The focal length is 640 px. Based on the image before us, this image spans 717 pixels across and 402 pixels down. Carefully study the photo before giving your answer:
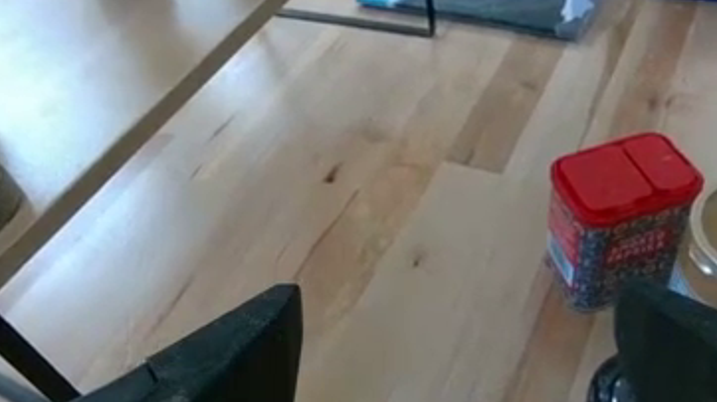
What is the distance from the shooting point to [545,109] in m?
0.473

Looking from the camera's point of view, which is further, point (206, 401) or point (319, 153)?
point (319, 153)

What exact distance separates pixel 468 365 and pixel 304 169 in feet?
0.656

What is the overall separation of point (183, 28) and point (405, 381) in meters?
0.226

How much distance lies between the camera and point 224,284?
418 mm

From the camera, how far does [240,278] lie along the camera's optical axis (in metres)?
0.419

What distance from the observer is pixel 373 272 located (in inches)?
15.84

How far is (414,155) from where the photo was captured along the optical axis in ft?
1.533

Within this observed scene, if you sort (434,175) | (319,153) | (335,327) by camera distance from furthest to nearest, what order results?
(319,153), (434,175), (335,327)

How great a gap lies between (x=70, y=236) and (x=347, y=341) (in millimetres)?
232

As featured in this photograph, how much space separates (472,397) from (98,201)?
320 mm

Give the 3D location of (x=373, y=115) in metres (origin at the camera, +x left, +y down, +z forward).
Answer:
(-0.012, -0.067, 0.506)

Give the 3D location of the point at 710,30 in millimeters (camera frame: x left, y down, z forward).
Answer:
(-285, -138, 501)

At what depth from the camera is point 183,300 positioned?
0.416 metres

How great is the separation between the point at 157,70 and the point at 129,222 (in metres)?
0.177

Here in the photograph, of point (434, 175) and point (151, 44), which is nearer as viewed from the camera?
point (151, 44)

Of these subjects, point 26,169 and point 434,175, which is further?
point 434,175

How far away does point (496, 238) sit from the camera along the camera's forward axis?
1.321ft

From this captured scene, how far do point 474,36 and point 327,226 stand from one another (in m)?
0.233

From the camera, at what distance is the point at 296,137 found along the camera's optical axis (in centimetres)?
50.4

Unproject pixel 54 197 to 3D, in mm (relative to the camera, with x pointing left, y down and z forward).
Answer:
(127, -2, 275)

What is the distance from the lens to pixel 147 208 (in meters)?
0.481

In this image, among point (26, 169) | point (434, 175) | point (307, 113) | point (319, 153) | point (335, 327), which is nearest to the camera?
point (26, 169)
